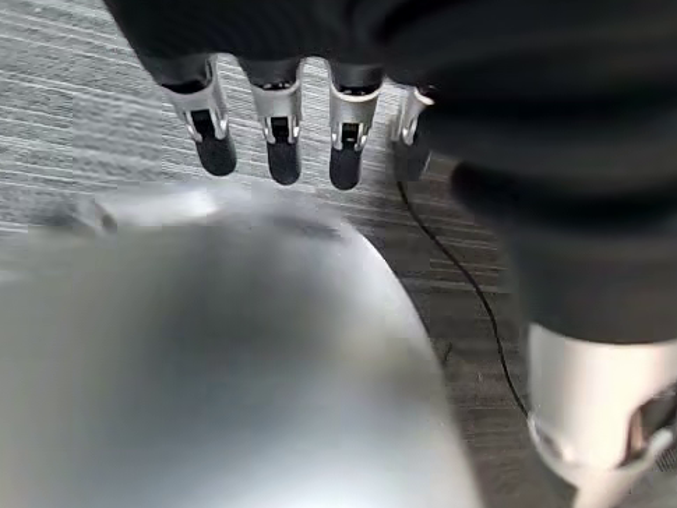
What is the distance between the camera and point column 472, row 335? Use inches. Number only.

29.9

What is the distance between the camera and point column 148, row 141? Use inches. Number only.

23.3

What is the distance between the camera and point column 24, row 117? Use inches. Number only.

21.5

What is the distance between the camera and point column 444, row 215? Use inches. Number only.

29.2

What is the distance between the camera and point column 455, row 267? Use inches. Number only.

29.5

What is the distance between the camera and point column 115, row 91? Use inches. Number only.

22.8

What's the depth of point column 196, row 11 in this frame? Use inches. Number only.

3.4

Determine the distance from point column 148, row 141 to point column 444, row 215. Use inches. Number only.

18.3

